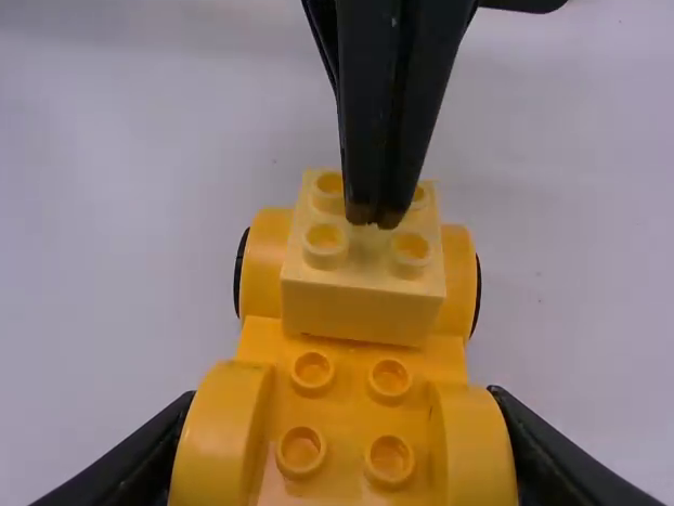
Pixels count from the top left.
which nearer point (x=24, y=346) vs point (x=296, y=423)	point (x=296, y=423)
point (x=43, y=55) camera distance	236 millimetres
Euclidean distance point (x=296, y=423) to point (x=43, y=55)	261 millimetres
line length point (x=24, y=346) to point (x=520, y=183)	181 millimetres
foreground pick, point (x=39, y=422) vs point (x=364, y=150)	point (x=364, y=150)
